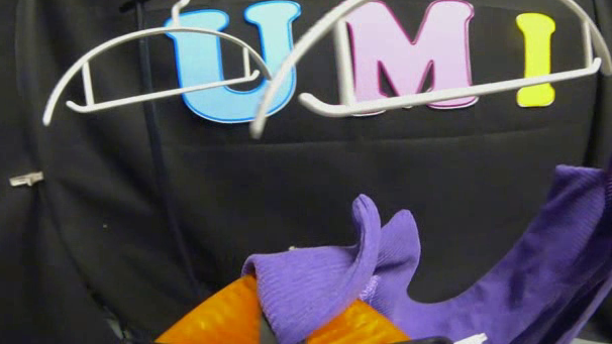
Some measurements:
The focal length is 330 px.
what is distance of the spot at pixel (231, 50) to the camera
About 676mm.
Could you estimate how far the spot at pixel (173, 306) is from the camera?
About 968mm.
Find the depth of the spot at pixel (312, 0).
About 647mm.
